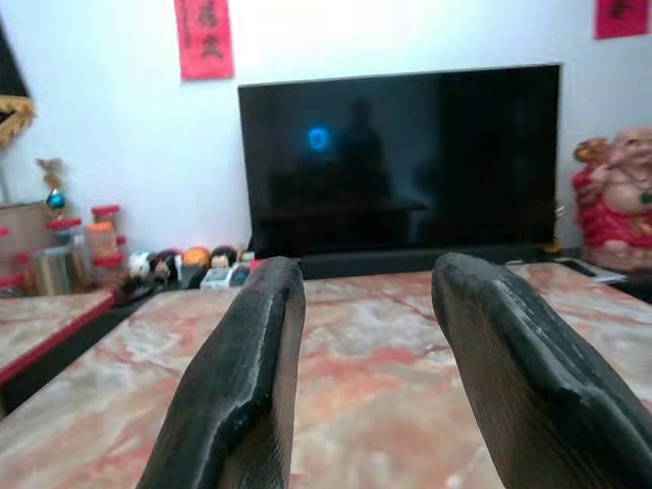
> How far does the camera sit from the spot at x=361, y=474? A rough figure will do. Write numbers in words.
thirty-four centimetres
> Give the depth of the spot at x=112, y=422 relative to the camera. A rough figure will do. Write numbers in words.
forty-four centimetres
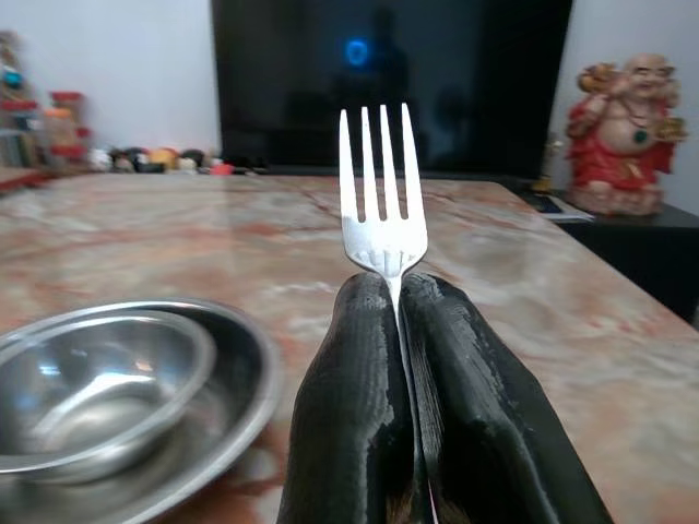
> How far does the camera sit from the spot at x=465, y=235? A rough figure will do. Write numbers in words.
fifty-seven centimetres
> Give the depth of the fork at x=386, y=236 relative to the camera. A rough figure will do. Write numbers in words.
twelve centimetres
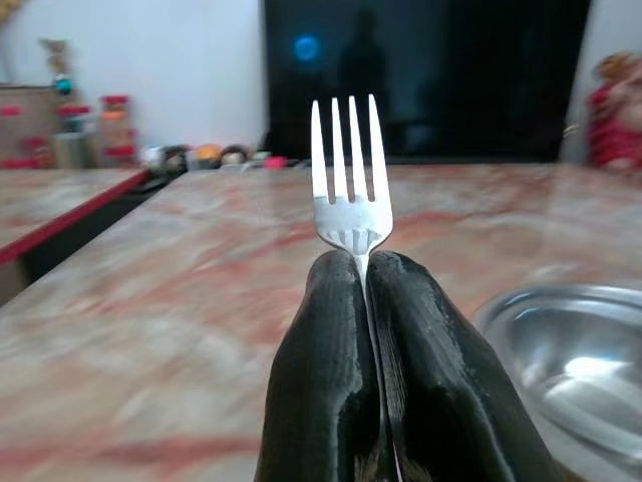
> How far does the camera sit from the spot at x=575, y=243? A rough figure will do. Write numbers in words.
forty-seven centimetres
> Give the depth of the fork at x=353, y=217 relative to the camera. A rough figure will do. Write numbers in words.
twelve centimetres
